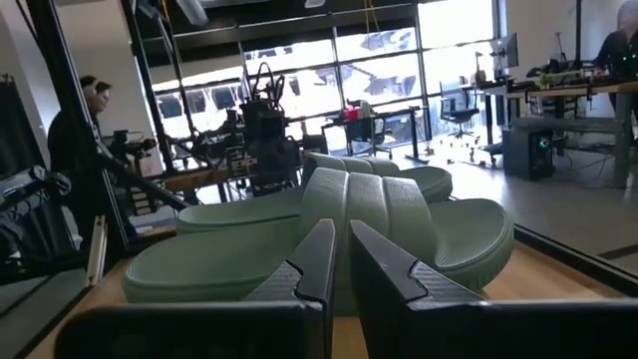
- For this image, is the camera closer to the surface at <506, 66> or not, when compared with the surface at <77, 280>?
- no
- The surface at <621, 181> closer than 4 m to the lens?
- yes
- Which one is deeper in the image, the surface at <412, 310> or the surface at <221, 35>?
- the surface at <221, 35>
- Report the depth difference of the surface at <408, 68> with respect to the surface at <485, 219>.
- 4.44 m
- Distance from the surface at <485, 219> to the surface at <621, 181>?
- 3.39 m
